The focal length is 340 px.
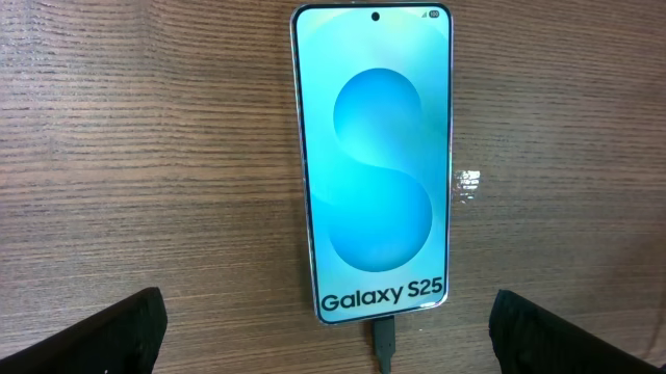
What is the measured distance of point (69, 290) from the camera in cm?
14.5

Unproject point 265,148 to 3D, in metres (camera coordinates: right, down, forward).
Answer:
(-0.030, -0.018, 0.150)

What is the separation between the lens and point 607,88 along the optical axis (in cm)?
18.2

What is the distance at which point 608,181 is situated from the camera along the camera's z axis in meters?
0.20

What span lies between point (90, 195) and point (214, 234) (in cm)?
5.2

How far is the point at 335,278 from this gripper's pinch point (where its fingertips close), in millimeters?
68

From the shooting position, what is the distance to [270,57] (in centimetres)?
14.2

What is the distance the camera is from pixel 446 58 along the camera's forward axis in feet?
0.49

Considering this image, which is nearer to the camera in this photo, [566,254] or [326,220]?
[326,220]

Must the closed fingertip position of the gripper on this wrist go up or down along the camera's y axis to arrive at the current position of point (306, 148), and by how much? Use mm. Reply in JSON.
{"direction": "up", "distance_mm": 51}

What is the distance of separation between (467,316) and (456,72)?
13.6cm

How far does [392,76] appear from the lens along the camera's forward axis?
0.15 meters

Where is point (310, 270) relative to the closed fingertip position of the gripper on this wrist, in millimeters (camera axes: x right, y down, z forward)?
(-10, 6, 66)

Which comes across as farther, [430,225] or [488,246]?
[488,246]

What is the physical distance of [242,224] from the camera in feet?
0.51

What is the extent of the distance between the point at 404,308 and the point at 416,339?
0.03 m

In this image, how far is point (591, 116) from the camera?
0.604 feet

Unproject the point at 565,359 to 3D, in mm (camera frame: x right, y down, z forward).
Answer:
(47, 35, 67)

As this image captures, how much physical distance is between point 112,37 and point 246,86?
52 mm

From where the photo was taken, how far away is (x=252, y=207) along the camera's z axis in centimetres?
15.4

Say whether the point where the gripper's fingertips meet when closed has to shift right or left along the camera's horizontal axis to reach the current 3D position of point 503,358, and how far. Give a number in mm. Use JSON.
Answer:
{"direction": "right", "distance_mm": 46}

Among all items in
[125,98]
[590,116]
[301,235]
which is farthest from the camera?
[590,116]

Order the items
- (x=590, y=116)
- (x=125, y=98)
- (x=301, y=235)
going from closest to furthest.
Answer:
(x=125, y=98) → (x=301, y=235) → (x=590, y=116)

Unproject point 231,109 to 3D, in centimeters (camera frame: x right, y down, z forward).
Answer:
(-4.3, -3.3, 14.3)

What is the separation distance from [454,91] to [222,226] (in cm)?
12.7

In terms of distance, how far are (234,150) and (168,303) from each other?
0.08m
